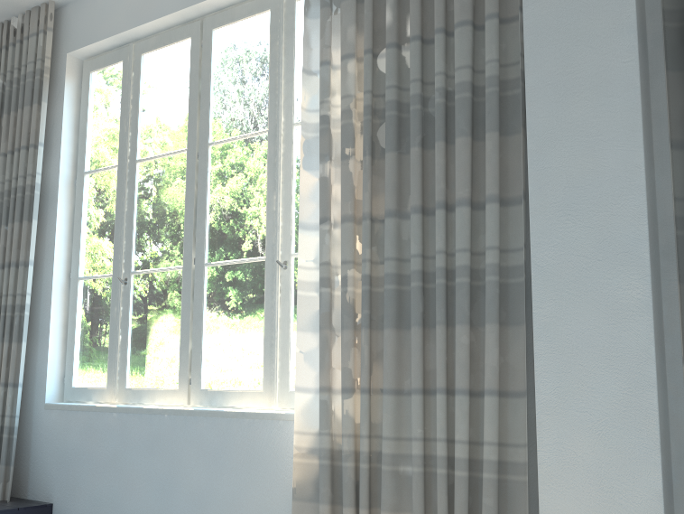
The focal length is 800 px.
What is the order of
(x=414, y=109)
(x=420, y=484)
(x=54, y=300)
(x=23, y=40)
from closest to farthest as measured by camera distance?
(x=420, y=484) < (x=414, y=109) < (x=54, y=300) < (x=23, y=40)

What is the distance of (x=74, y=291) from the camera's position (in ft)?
14.4

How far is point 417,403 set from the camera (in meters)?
2.87

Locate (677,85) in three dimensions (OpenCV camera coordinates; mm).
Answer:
(1064, -545, 2599)

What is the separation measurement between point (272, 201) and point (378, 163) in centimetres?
67

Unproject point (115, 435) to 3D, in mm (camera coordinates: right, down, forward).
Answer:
(-1117, 883, 3904)

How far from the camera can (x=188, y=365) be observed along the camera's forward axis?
383cm

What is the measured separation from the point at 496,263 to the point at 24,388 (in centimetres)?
289

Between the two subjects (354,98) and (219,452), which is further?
(219,452)

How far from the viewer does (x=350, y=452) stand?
299 centimetres

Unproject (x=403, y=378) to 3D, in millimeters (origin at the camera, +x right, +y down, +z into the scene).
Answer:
(228, 448, 2978)

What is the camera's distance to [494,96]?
287 cm

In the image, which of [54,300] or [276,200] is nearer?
[276,200]

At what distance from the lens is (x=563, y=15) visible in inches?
108

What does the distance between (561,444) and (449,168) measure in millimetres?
1057

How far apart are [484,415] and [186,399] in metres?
1.64

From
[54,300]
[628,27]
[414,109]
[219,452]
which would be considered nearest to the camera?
[628,27]

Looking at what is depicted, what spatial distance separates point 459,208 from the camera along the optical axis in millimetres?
2880

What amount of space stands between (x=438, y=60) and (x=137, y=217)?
192cm

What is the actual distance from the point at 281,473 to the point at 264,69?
6.13 feet

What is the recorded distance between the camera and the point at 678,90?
260 cm

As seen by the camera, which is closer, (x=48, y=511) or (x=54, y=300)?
(x=48, y=511)

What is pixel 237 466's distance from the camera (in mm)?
3442
